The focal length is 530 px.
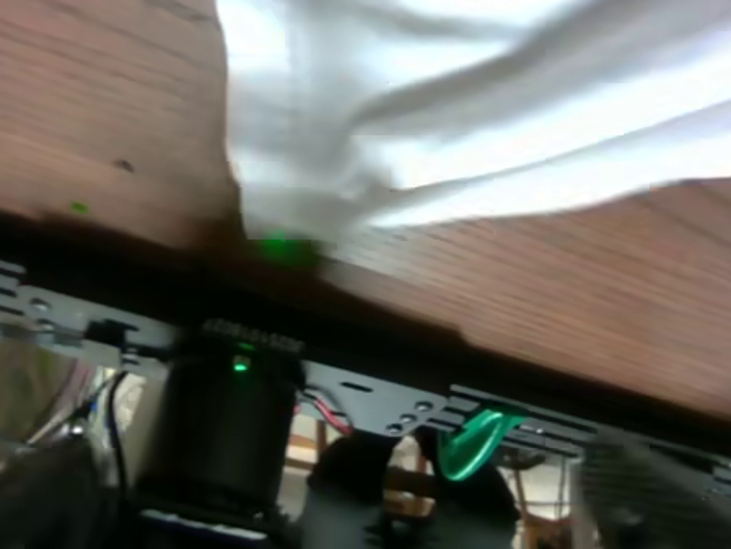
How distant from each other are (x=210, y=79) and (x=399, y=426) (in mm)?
200

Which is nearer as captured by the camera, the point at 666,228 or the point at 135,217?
the point at 666,228

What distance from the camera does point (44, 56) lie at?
0.151m

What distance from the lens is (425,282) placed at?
0.737ft

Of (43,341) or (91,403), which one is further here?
(43,341)

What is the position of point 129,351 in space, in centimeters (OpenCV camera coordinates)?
(-11.7, 3.8, 25.6)

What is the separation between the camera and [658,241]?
0.617 ft

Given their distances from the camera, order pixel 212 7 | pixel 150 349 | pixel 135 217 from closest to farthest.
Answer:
1. pixel 212 7
2. pixel 135 217
3. pixel 150 349

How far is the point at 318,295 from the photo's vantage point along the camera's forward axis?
24.2 cm

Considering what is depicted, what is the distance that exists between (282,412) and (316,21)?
17.1 centimetres

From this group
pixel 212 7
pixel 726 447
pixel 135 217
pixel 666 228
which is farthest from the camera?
pixel 726 447

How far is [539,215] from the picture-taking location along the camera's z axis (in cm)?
18.4

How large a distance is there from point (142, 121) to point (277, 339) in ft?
0.366

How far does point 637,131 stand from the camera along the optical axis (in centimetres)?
15.2

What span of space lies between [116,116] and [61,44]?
0.085ft

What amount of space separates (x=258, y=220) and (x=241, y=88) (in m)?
0.059

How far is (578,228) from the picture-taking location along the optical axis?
0.187 metres

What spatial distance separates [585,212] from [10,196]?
0.724 ft

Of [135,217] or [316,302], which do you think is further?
[316,302]

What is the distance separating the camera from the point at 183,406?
232mm

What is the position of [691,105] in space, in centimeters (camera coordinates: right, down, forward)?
(8.6, -4.5, 14.3)

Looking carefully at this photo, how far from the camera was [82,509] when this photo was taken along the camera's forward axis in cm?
8.9

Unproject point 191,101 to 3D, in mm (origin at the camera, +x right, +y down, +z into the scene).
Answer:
(-54, -53, 160)
